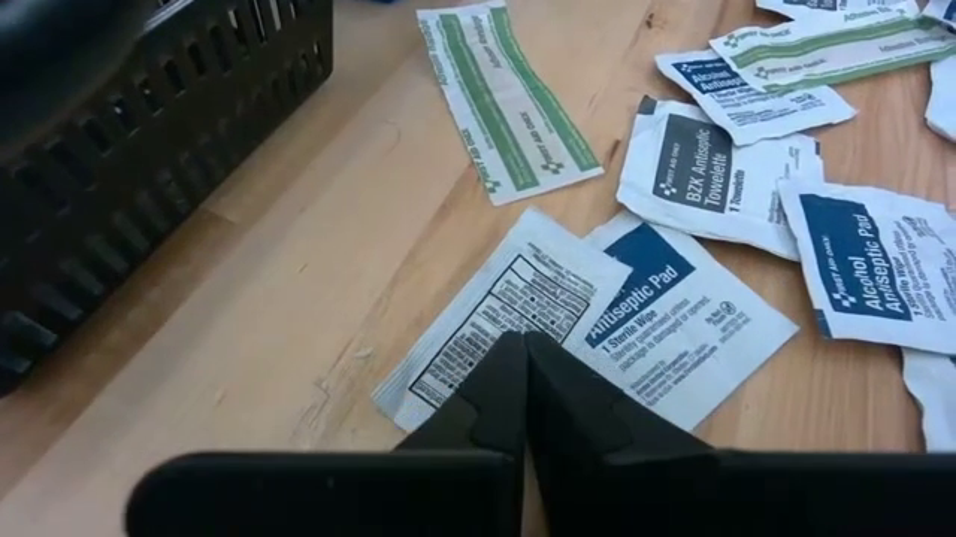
**Please say whether the antiseptic pad packet at pixel (674,322) lies to the right of the robot's hand. Reply YES or NO.**
YES.

**How far ahead, along the approach direction, is the antiseptic pad packet at pixel (674,322) from the gripper fingers, in cm? Leave out the unit.**
1

